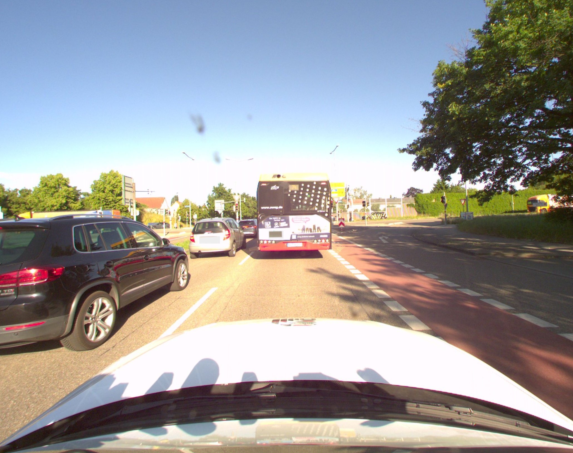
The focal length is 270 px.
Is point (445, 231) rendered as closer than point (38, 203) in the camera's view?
Yes

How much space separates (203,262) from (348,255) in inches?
209

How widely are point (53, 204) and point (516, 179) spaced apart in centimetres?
6935

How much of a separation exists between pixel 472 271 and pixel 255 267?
235 inches

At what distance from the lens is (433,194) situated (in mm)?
64438

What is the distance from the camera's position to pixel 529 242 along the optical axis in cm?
1124

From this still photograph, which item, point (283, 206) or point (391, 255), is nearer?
point (283, 206)

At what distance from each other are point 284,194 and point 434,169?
376 inches

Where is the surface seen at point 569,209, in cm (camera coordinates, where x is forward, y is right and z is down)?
(1355, 1443, -86)

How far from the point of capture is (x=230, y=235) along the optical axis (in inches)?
423

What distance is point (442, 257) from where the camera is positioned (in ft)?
31.5

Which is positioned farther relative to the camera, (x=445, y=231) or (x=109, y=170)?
(x=109, y=170)

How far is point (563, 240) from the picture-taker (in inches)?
435

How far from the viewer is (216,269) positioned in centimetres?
836

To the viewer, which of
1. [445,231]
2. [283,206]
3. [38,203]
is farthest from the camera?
[38,203]

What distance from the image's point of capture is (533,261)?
26.8 feet

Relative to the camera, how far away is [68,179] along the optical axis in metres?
59.7

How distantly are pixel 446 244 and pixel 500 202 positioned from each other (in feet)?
225

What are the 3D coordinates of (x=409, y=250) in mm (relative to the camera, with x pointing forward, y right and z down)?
(11326, 5165, 1001)

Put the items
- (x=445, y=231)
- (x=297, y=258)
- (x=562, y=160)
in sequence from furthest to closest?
(x=445, y=231), (x=562, y=160), (x=297, y=258)

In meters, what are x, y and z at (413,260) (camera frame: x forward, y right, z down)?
(9.09, 4.29, 1.11)

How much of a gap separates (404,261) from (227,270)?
5.61 metres

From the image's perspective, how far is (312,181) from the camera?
913 centimetres
